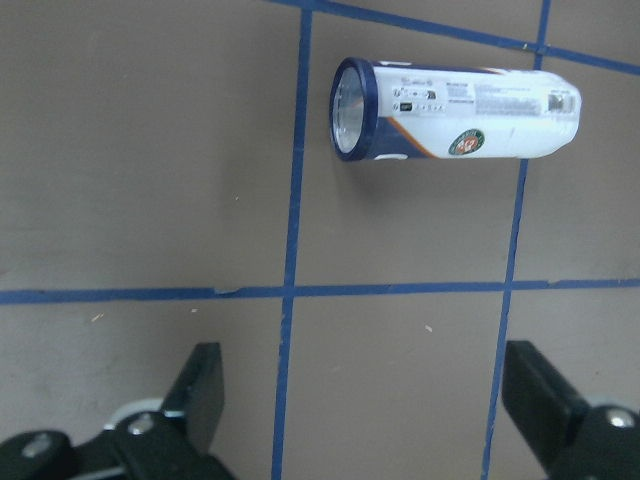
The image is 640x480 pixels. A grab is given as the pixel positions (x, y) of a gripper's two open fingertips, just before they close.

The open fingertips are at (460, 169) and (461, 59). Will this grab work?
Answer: Yes

